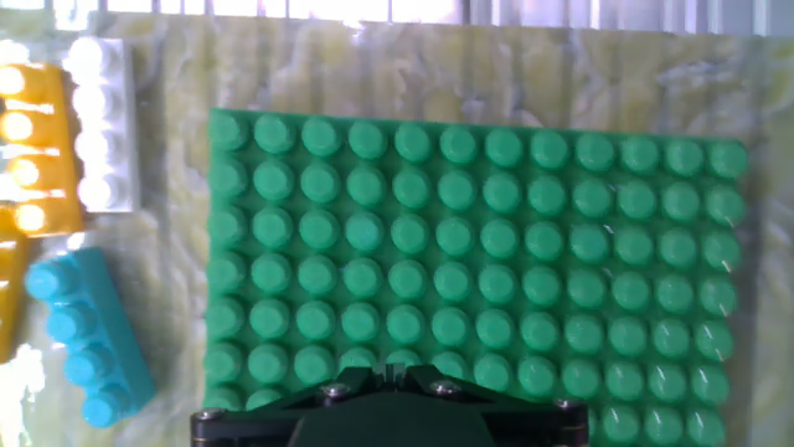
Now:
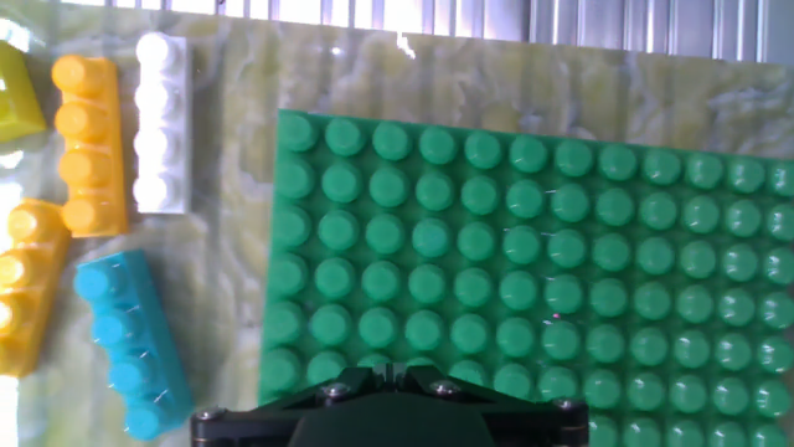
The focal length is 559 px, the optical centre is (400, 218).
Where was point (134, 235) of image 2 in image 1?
[89, 232]
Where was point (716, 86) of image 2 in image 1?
[665, 60]
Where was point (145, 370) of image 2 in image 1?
[99, 363]
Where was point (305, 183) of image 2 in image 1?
[237, 182]
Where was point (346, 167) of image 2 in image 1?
[277, 165]
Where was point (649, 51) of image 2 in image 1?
[594, 27]
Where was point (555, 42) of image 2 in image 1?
[496, 23]
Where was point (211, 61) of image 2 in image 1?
[150, 59]
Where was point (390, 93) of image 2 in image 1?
[330, 84]
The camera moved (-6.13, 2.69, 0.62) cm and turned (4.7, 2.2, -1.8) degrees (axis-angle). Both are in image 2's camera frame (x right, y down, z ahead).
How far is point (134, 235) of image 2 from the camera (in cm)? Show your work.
In image 1: (89, 232)
Lens distortion: small
Without the rotation = (89, 232) rotated by (-4.7, -2.2, 1.8) degrees = (58, 269)
Disparity in x = 58 − 134 = -76 px
Pixels from centre = 58 − 400 = -342 px
Depth = (focal length × move right − pixels from centre × move ahead) ÷ disparity = (559 × (-6.13) − (-342) × 0.62) ÷ (-76) = (-3426.67 − (-212.04)) ÷ (-76) = -3214.63 ÷ (-76) = 42.3 cm
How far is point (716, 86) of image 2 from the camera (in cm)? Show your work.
In image 1: (665, 60)
Lens distortion: small
Without the rotation = (665, 60) rotated by (-4.7, -2.2, 1.8) degrees = (638, 118)
Disparity in x = 638 − 716 = -78 px
Pixels from centre = 638 − 400 = 238 px
Depth = (focal length × move right − pixels from centre × move ahead) ÷ disparity = (559 × (-6.13) − 238 × 0.62) ÷ (-78) = (-3426.67 − 147.56) ÷ (-78) = -3574.23 ÷ (-78) = 45.8 cm
